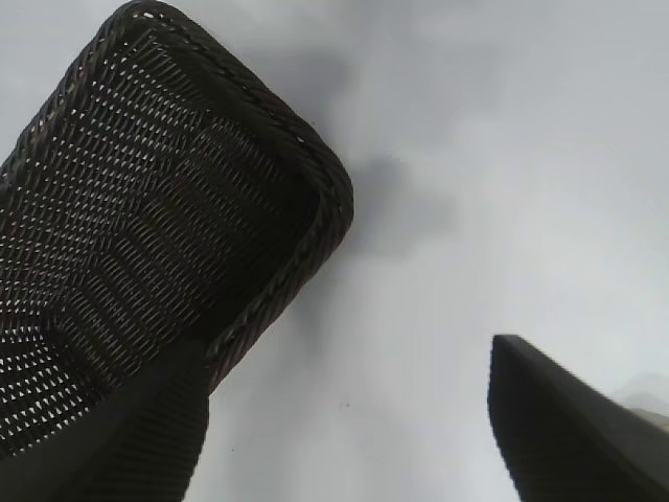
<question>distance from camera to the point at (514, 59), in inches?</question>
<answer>about 12.4in</answer>
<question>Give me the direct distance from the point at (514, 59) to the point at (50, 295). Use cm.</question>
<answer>about 34.5cm</answer>
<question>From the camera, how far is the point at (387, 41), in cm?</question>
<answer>about 34.1cm</answer>
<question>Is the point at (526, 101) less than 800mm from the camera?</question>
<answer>yes</answer>
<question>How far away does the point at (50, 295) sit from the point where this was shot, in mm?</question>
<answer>about 370mm</answer>
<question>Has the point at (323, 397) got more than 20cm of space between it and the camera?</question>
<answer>yes</answer>
